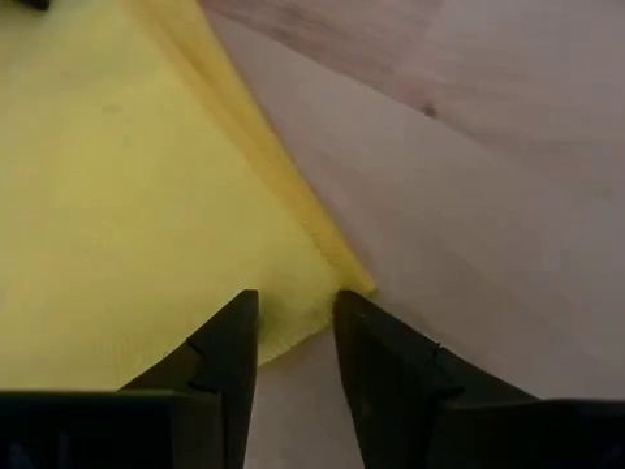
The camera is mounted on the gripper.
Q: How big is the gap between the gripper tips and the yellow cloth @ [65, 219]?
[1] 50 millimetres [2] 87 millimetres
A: 2
